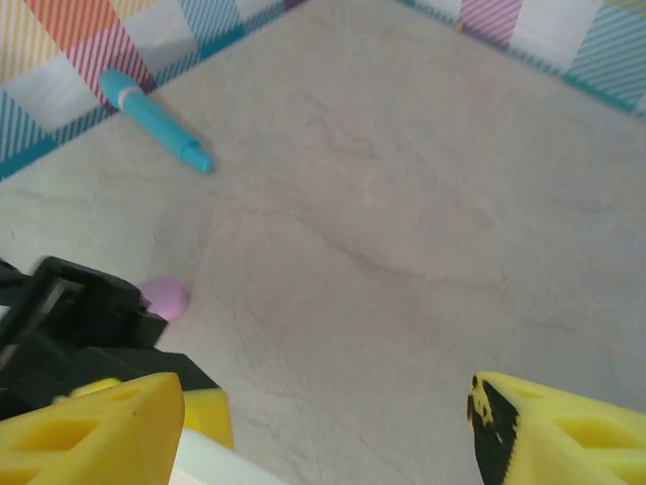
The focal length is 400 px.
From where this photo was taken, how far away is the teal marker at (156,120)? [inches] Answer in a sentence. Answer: Measured from the camera, the teal marker at (156,120) is 19.4 in away.
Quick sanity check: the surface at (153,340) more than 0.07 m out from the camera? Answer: Yes
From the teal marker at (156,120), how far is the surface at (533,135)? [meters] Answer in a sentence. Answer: Taking depth into account, the teal marker at (156,120) and the surface at (533,135) are 0.449 m apart.
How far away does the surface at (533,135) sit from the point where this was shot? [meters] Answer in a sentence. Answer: Relative to the camera, the surface at (533,135) sits at a depth of 0.447 m.
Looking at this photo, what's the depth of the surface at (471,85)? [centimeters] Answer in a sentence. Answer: The z-distance from the camera to the surface at (471,85) is 50.0 cm.
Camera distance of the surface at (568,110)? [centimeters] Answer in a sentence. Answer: The surface at (568,110) lies at roughly 45.9 cm from the camera.
